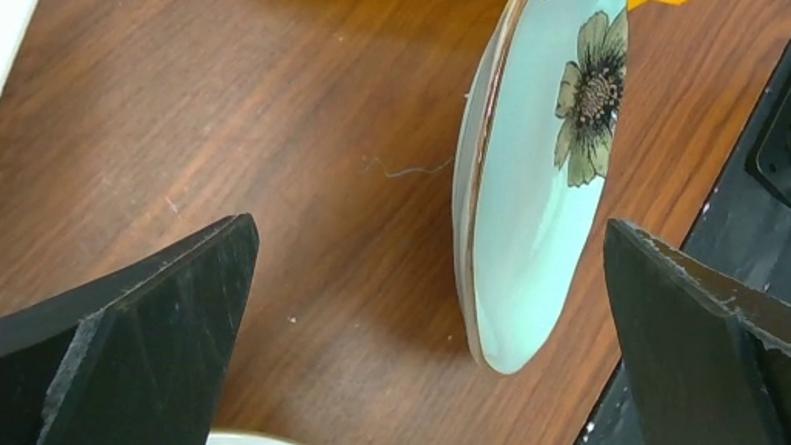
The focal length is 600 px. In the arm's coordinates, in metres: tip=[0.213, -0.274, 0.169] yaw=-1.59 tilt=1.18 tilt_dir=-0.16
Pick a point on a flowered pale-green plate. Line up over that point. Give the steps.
Flowered pale-green plate: at (545, 99)
Where the gripper would land: (331, 279)
Gap right in the picture ≈ 0.064 m
Gap up in the picture ≈ 0.063 m
Picture right, in the arm's axes = (cos(yaw), sin(yaw)) = (cos(-1.59), sin(-1.59)) = (-0.019, -1.000)
Picture up, in the arm's axes = (-sin(yaw), cos(yaw)) = (1.000, -0.019)
Move = gap right × picture right + gap up × picture up = 0.064 × (-0.019, -1.000) + 0.063 × (1.000, -0.019) = (0.062, -0.065) m
New position = tip + move = (0.213, -0.274) + (0.062, -0.065) = (0.275, -0.339) m
Distance to move = √(0.062² + (-0.065)²) = 0.090 m
Lined up to begin with (within 0.02 m)? 0.090 ≥ 0.02, so no
